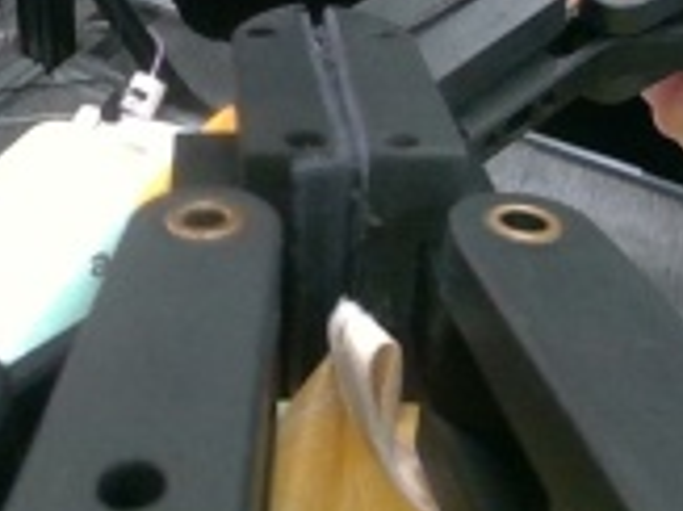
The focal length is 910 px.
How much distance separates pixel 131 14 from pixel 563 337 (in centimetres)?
159.9

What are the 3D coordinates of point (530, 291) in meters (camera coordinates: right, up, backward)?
(0.015, -0.003, -0.074)

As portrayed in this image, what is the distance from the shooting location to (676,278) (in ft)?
4.922

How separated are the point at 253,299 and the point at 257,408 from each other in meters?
0.012

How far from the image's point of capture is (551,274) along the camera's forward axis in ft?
0.250

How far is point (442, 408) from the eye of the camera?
85mm

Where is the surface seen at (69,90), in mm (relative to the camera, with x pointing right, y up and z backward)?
(-504, 305, -1615)

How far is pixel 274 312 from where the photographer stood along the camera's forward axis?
0.073 m

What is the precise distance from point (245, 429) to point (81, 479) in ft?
0.036

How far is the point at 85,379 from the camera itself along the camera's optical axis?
0.063m

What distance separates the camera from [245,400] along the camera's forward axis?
6.3cm

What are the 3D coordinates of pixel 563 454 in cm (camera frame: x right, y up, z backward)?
(1.4, -1.3, -6.3)

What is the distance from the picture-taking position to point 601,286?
7.5cm

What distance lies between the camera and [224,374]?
64mm

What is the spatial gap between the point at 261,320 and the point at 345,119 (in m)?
0.034

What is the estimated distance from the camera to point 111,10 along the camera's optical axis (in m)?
1.539
